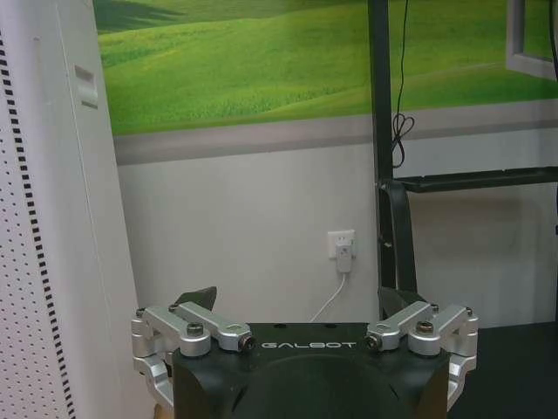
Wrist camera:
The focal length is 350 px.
How much is the distance from the wall socket at (340, 245) to the surface at (207, 81)? (in mm)
=> ~614 mm
How much is the distance from the surface at (506, 333) to the surface at (84, 41)? (in mm)
=> ~1343 mm
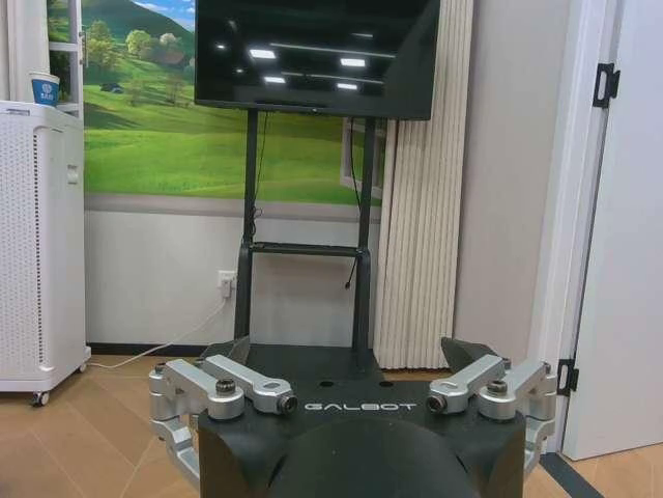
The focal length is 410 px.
How much is the distance from the surface at (599, 67) to the white door at (622, 228)? (in mm)
=> ~491 mm
How much is the distance from the surface at (208, 277) to the surface at (39, 184)? (in mm)
=> ~786 mm
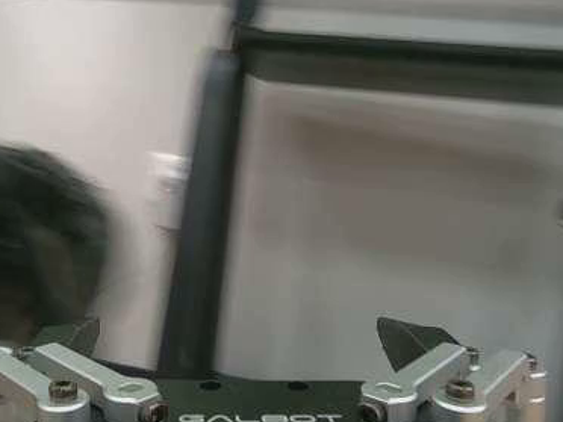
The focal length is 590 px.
How much is the distance from the surface at (317, 112) to the surface at (433, 191)? (in mm)
=> ~219 mm
How much is the distance from the surface at (353, 174) to the surface at (426, 14)? (in mm)
=> ~272 mm
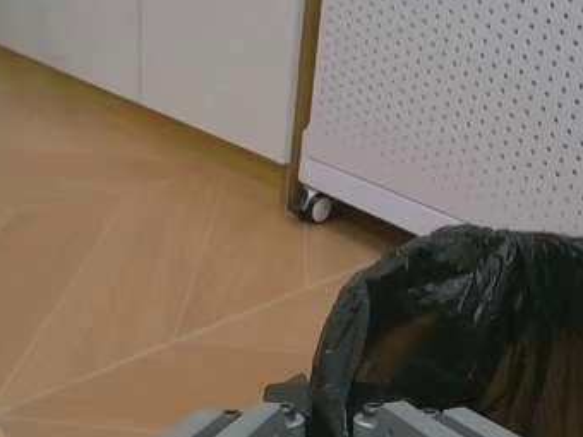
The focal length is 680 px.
How much is the distance from the surface at (117, 239) to the surface at (71, 36)? (in mm)
=> ~677 mm
How much is the distance from the surface at (330, 259) to the surface at (129, 33)? (in mm)
=> ~625 mm
